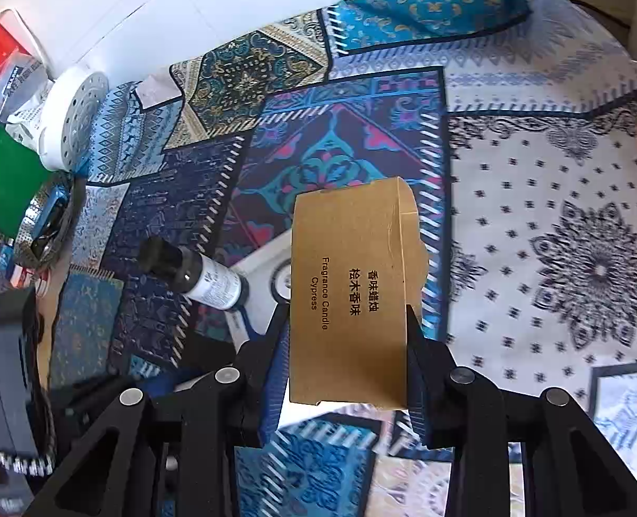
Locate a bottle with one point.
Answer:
(198, 271)
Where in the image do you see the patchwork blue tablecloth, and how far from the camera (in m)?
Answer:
(560, 229), 0.17 meters
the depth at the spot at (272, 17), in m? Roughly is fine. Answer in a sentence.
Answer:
The camera sees the spot at (272, 17) at a depth of 0.30 meters.
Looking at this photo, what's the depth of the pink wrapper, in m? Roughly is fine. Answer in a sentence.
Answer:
I don't see the pink wrapper anywhere in the frame.
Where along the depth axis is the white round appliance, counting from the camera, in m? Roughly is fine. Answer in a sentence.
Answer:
The photo places the white round appliance at a depth of 0.36 meters.
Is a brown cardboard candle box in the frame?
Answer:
Yep
